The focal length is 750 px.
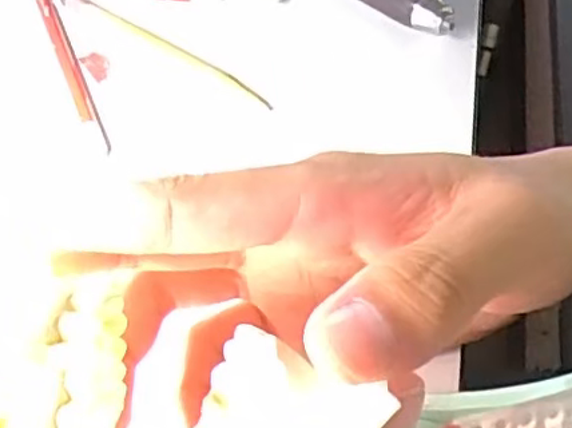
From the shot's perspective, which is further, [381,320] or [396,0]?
[396,0]

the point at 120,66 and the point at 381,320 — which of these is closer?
the point at 381,320

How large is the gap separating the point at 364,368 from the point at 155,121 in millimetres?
206

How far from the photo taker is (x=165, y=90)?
33.1cm

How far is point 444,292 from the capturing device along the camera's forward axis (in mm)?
150

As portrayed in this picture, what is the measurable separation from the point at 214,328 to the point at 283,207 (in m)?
0.07

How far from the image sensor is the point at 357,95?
0.35 meters

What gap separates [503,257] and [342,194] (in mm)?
38

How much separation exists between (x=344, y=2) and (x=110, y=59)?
0.11 meters

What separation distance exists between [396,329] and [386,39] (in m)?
0.22

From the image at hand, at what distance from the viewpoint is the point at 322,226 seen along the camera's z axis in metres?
0.18

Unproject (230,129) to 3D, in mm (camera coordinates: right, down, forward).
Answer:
(-24, -36, 321)

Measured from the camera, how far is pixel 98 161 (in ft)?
1.04

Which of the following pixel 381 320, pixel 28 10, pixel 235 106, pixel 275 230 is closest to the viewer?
pixel 381 320

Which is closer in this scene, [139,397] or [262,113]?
[139,397]

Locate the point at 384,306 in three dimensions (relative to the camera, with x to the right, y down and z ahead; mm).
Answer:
(19, 18, 147)

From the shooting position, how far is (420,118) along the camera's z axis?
0.35 m

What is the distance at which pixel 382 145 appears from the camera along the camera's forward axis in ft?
1.18

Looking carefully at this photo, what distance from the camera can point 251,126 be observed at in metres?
0.32

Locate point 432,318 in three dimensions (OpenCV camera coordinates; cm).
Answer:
(2.9, 2.0, 14.8)

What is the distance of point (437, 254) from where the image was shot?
0.15 metres

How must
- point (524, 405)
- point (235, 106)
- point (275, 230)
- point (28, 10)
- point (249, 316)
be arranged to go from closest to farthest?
1. point (275, 230)
2. point (524, 405)
3. point (249, 316)
4. point (235, 106)
5. point (28, 10)
